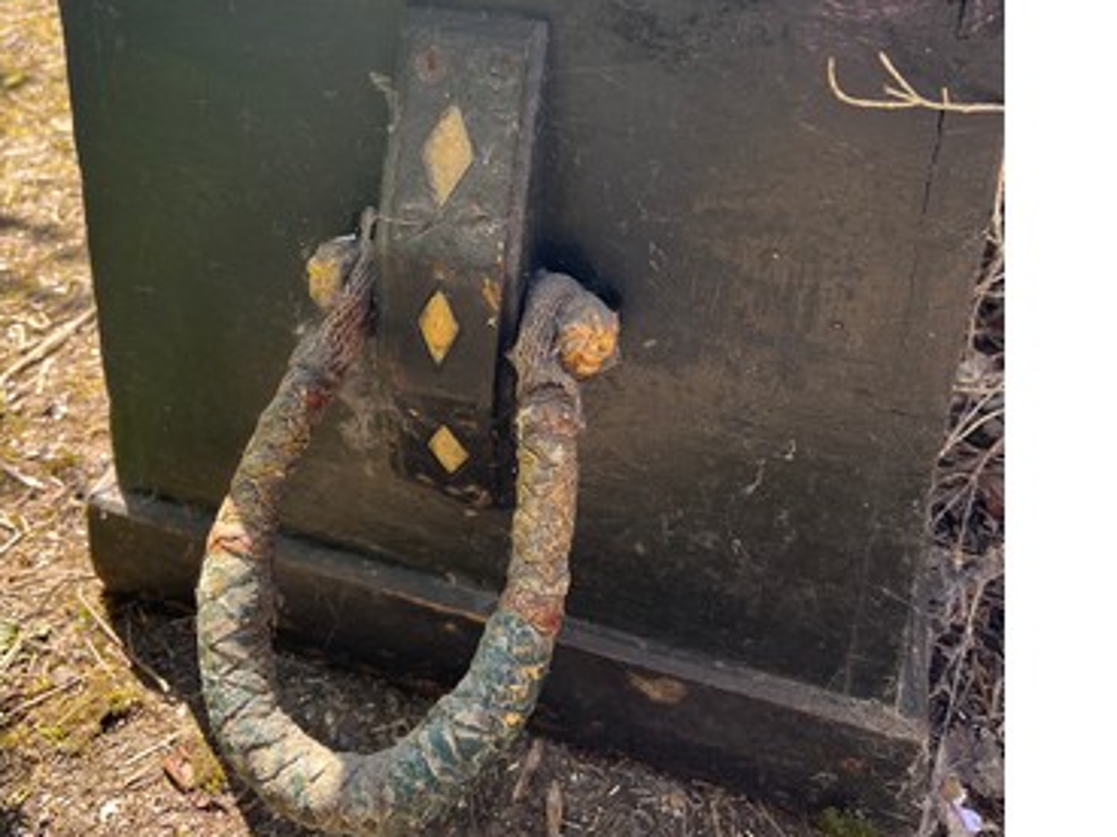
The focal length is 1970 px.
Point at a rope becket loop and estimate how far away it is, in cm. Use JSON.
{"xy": [508, 632], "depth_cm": 83.8}
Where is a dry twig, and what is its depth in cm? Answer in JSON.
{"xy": [909, 95], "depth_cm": 85.1}
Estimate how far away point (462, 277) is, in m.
0.89
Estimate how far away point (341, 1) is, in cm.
93.6
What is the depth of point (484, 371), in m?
0.91
